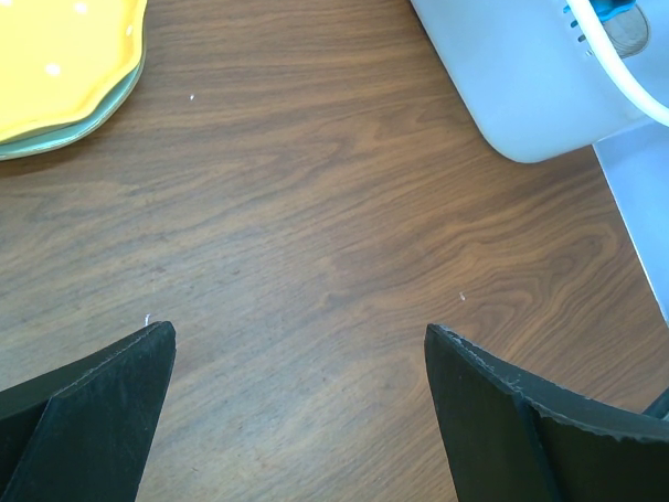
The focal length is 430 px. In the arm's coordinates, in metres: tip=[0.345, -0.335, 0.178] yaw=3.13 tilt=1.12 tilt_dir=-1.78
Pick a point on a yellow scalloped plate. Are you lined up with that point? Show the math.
Yellow scalloped plate: pixel (44, 55)
Where the gripper would land if lowered straight down: (217, 351)
Error right in the image ≈ -0.119 m
Error up in the image ≈ 0.173 m
Image right, in the arm's axes = (cos(yaw), sin(yaw)) = (cos(3.13), sin(3.13)) = (-1.000, 0.012)
Image up, in the arm's axes = (-sin(yaw), cos(yaw)) = (-0.012, -1.000)
Move = error right · image right + error up · image up = -0.119 · (-1.000, 0.012) + 0.173 · (-0.012, -1.000) = (0.117, -0.174) m
New position = tip + move = (0.345, -0.335) + (0.117, -0.174) = (0.462, -0.509) m
Length of the move = √(0.117² + (-0.174)²) = 0.210 m
Lined up (within 0.02 m)? 0.210 ≥ 0.02, so no
